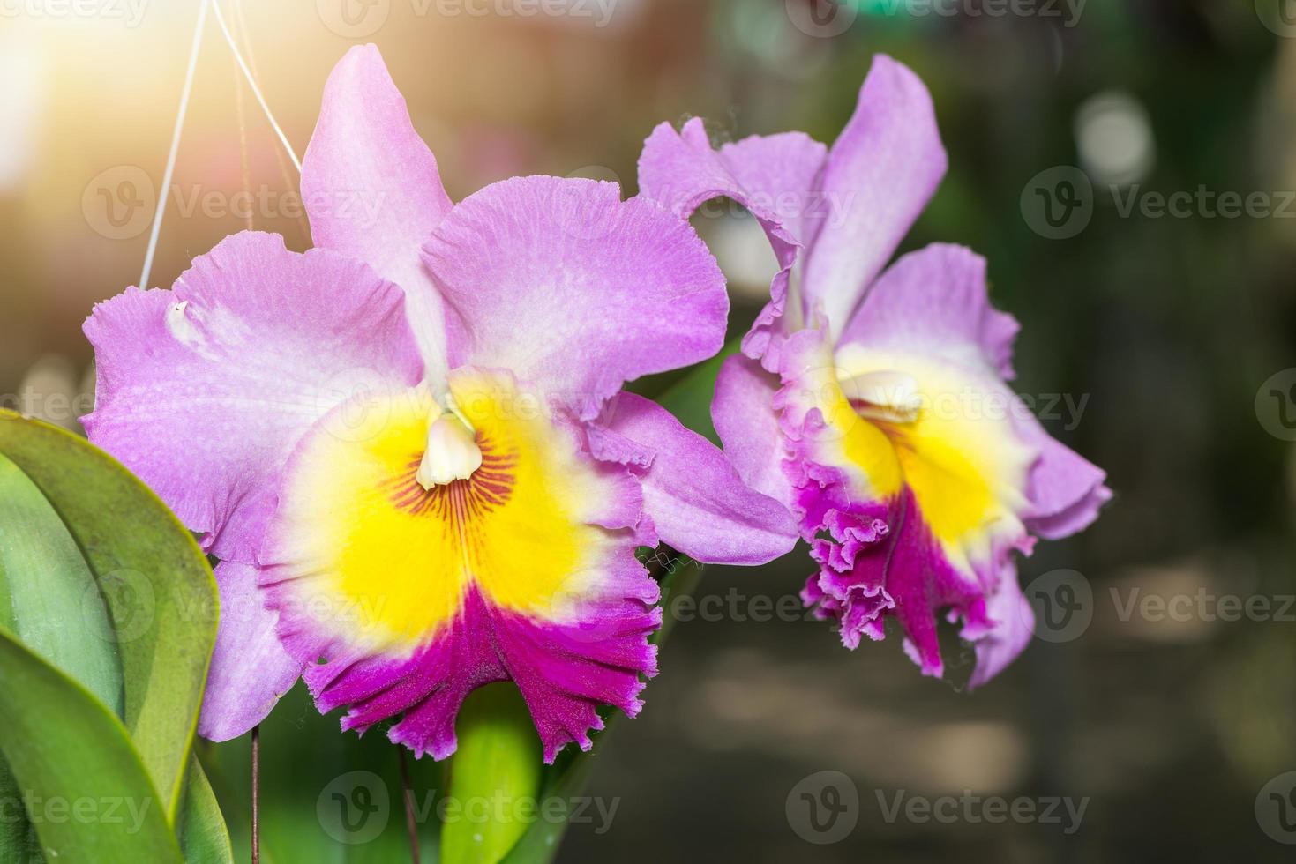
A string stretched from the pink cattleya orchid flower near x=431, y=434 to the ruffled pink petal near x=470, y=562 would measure 2.8 centimetres.
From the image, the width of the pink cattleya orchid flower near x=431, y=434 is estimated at 13.9 centimetres.
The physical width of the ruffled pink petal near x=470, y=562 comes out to 8.1 centimetres.
